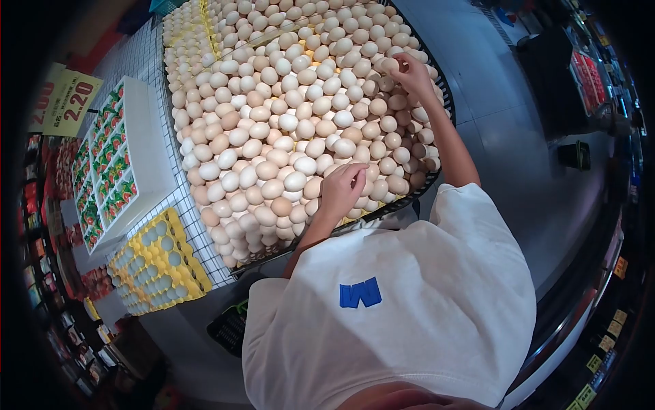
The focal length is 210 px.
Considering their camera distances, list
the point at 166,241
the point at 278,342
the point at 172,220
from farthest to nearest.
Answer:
the point at 172,220, the point at 166,241, the point at 278,342

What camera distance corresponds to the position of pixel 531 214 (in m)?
1.91

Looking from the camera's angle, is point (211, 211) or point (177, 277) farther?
point (177, 277)

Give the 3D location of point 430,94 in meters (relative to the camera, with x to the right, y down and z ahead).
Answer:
(0.182, -0.226, 0.336)

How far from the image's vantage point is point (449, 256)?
0.20 m

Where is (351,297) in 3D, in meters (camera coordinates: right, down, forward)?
(0.018, 0.112, 0.250)

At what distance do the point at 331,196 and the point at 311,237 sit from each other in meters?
0.10

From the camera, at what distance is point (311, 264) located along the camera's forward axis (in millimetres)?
322

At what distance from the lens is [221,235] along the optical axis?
0.44 m

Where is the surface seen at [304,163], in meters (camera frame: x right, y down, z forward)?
(-0.073, -0.102, 0.457)

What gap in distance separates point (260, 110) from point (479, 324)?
1.884 feet

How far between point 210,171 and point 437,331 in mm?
511

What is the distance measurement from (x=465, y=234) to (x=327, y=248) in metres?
0.22

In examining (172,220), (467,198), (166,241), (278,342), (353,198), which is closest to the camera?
(278,342)

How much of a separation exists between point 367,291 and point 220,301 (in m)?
1.81

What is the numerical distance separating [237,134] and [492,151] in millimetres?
1887

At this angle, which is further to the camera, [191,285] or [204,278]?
[204,278]

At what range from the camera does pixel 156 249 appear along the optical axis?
45.7cm

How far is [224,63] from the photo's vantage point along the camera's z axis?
0.38 metres

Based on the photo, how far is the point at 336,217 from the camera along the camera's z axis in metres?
0.40

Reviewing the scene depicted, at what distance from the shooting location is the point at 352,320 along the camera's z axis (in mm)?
210

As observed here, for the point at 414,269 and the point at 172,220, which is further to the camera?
the point at 172,220

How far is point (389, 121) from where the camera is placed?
0.45 metres
